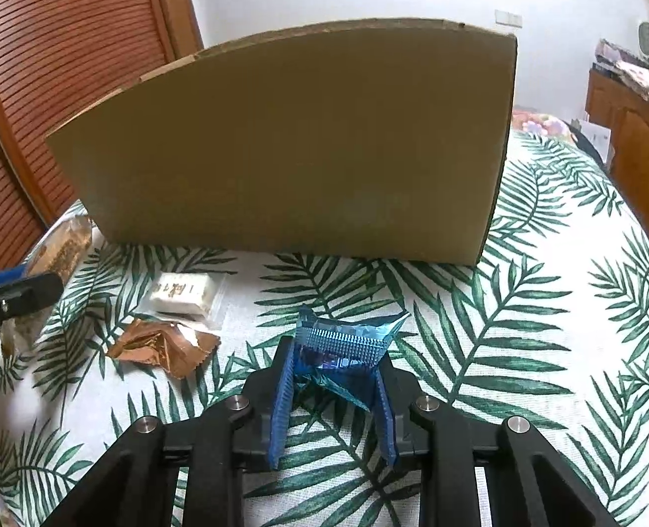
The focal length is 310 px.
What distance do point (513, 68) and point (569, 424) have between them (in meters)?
0.149

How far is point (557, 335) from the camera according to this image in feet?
0.392

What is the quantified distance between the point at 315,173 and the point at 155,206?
0.391ft

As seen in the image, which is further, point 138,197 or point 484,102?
point 138,197

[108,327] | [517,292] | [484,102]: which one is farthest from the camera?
[108,327]

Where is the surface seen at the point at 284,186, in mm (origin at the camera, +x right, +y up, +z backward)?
(-20, 39, -148)

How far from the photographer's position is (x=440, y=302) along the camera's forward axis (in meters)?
0.147

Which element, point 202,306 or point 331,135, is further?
point 202,306

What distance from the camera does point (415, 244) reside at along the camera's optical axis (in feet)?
0.520

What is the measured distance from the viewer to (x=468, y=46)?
0.258ft

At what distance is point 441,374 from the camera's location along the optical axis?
12.2cm

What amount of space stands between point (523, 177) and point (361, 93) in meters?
0.194

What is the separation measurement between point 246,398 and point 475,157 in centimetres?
12.4

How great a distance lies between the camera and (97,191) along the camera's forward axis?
184mm

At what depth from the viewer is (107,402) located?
0.425 ft

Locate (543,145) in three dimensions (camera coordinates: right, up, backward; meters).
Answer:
(0.240, 0.131, -0.254)

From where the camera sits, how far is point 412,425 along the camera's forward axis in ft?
0.237

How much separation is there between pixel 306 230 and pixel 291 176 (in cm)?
3.7

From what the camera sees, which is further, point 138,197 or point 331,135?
point 138,197

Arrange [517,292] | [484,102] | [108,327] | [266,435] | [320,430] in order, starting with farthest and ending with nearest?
[108,327] → [517,292] → [320,430] → [484,102] → [266,435]

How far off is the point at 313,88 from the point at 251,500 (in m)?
0.167

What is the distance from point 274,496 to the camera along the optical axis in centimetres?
9.5

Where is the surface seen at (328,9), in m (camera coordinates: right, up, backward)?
(0.015, 1.511, -1.350)
